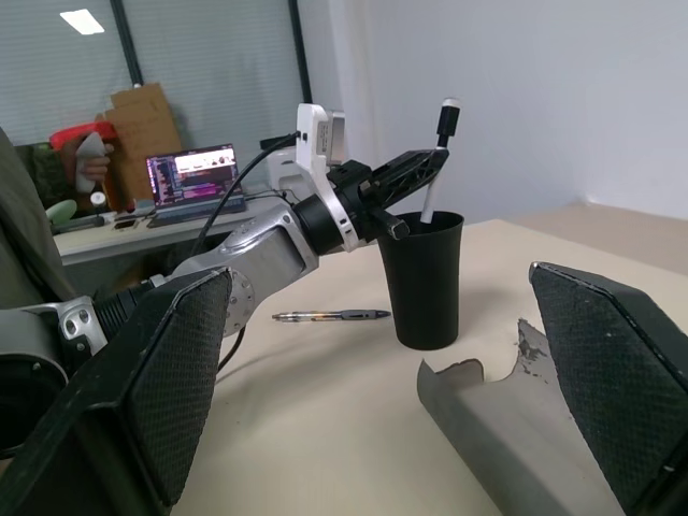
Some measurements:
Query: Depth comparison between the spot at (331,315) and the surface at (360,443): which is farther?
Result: spot at (331,315)
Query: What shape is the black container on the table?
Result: It is a round cup that tapers slightly toward the bottom.
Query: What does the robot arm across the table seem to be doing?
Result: Moving a marker at the cup
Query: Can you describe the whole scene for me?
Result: A silver and black robot arm reaches over a pale tabletop and holds a white marker with a black cap at a black cup, with a pen lying nearby. Black gripper jaws frame the view in the foreground, along with a torn-edged grey piece. In the background, an open laptop sits on a desk near some cardboard and a person's hand.
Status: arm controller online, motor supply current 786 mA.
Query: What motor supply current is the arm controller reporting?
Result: The reported motor supply current is 786 mA.
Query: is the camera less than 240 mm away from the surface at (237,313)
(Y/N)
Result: N.
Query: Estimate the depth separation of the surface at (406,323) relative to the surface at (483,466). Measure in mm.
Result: 149
